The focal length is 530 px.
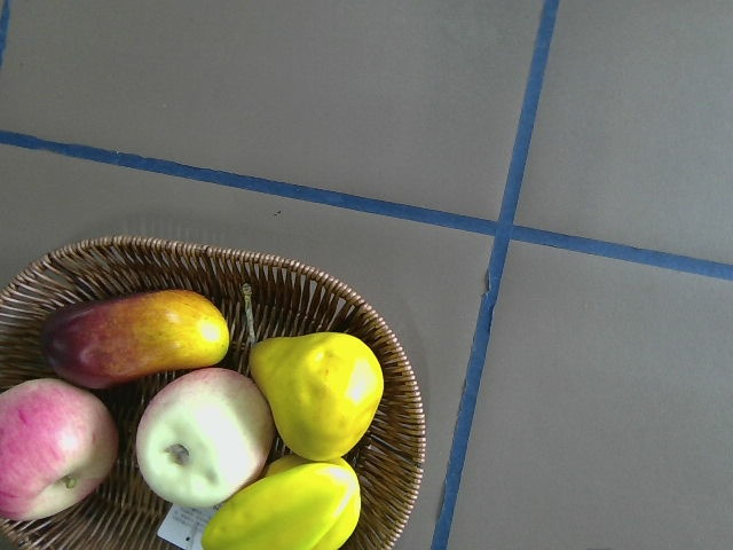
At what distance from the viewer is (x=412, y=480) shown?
1.065 feet

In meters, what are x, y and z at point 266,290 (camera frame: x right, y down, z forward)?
(-0.069, 0.012, 0.361)

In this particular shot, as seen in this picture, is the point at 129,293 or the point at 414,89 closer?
the point at 129,293

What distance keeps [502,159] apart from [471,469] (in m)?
0.215

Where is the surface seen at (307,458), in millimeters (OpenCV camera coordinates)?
(-36, 112, 318)

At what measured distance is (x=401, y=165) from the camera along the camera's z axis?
373mm

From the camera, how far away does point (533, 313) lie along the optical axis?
36.3 centimetres

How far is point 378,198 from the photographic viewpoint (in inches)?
14.73

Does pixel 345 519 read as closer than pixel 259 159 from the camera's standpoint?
Yes

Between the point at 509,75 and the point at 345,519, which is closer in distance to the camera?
the point at 345,519

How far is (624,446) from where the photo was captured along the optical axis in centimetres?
35.6

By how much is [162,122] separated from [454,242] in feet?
0.759

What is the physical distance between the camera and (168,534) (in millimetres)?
358

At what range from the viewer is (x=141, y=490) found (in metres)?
0.374

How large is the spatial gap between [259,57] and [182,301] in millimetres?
186

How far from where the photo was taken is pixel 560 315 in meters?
0.361

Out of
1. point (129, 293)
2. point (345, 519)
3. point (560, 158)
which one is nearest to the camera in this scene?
point (345, 519)

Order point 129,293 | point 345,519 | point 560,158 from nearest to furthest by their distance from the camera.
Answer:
point 345,519, point 129,293, point 560,158

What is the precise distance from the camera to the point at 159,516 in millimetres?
369

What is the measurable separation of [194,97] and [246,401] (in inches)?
8.81

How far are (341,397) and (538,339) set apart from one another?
151 mm

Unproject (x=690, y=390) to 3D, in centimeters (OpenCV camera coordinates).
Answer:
(21.5, 7.8, 35.3)

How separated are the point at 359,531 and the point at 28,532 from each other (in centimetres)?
21.7
